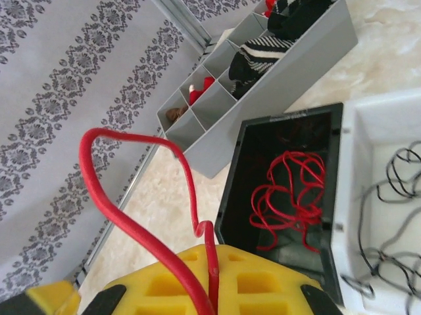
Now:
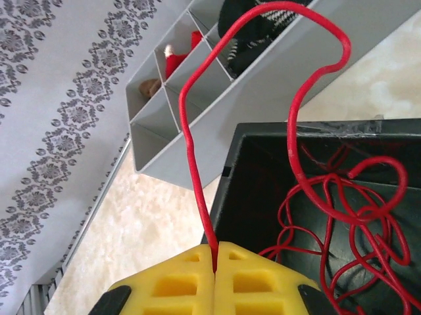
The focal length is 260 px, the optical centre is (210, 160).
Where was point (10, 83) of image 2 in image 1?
[63, 112]
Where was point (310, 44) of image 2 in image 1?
[277, 82]
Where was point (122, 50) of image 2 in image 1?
[143, 92]
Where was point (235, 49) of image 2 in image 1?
[235, 86]
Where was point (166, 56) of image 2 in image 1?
[190, 91]
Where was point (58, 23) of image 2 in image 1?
[101, 72]
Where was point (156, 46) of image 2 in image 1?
[180, 86]
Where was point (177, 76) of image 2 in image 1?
[200, 102]
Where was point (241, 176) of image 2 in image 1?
[245, 146]
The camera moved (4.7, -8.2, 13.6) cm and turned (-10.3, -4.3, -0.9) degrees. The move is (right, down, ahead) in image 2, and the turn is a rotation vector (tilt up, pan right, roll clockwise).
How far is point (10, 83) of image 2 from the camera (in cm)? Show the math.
In image 1: (63, 112)
Lens distortion: small
With the camera's turn undone = (63, 112) rotated by (10.3, 4.3, 0.9) degrees = (82, 62)
Disparity in x = 82 - 10 = 72 px
Pixels from centre = 82 - 210 = -128 px
Depth = (focal length * move right - pixels from centre * move ahead) / disparity = (260 * 4.7 - (-128) * 13.6) / 72 = (1222 - (-1740.8)) / 72 = 2962.8 / 72 = 41.2 cm
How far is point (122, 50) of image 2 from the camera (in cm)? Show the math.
In image 1: (143, 92)
Lens distortion: small
With the camera's turn undone = (143, 92) rotated by (10.3, 4.3, 0.9) degrees = (161, 40)
Disparity in x = 161 - 122 = 39 px
Pixels from centre = 161 - 210 = -49 px
Depth = (focal length * move right - pixels from centre * move ahead) / disparity = (260 * 4.7 - (-49) * 13.6) / 39 = (1222 - (-666.4)) / 39 = 1888.4 / 39 = 48.4 cm
